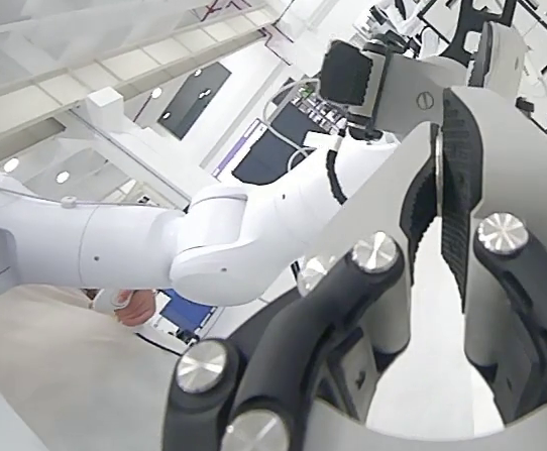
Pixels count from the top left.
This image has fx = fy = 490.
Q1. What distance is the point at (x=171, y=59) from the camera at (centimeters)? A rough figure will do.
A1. About 606cm from the camera.

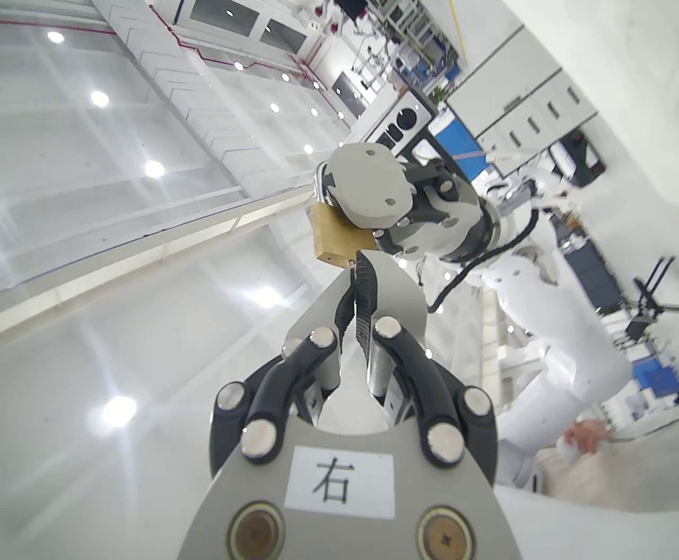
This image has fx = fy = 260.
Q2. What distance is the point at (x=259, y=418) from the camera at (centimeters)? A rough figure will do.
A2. About 6cm from the camera.

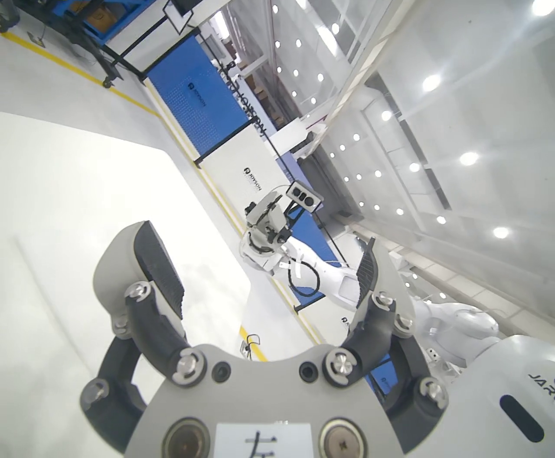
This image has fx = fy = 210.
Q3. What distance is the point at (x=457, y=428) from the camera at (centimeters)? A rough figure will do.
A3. About 28cm from the camera.

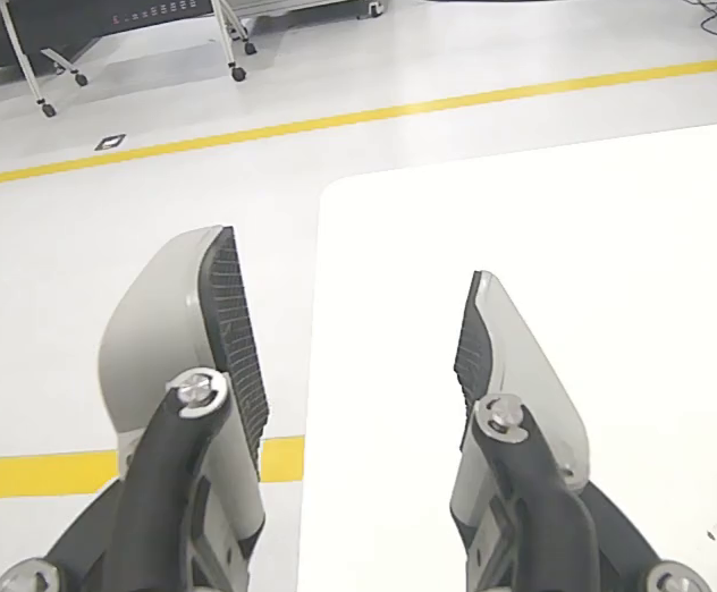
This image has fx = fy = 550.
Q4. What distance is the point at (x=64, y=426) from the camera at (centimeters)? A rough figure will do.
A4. About 133cm from the camera.

